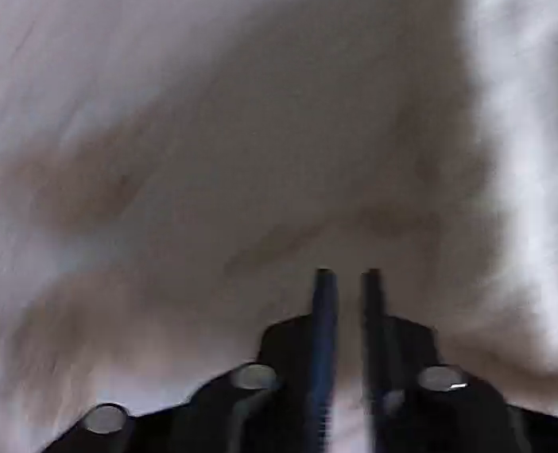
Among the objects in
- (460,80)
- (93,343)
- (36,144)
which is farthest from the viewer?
(460,80)

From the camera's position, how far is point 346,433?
0.448 feet

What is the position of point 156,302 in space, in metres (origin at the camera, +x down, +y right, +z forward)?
(0.024, -0.038, 0.147)

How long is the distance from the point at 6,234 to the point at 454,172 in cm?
16.6

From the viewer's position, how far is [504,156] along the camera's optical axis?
0.586 feet

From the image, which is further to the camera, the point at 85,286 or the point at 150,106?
the point at 150,106

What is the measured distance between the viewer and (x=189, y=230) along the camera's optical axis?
0.159 m

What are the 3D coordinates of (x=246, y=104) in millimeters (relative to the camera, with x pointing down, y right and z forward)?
(-47, -13, 186)

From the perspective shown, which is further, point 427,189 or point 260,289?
point 427,189

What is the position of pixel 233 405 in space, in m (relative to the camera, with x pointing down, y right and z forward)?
(0.029, -0.008, 0.074)

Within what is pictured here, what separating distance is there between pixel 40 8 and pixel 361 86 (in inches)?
6.18

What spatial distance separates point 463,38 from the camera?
21.5cm

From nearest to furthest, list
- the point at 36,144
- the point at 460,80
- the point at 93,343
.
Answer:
the point at 93,343, the point at 36,144, the point at 460,80

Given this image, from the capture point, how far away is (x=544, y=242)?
0.526 feet

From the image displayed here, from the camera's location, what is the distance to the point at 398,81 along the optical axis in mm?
203

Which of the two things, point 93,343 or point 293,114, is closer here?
point 93,343

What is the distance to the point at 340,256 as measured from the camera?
162 millimetres

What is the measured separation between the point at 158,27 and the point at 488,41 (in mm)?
161

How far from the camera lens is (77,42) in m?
0.189

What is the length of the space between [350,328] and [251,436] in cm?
8.3

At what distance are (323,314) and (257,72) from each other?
0.417ft

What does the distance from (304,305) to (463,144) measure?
93 millimetres

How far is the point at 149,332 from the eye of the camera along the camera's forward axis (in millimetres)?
142
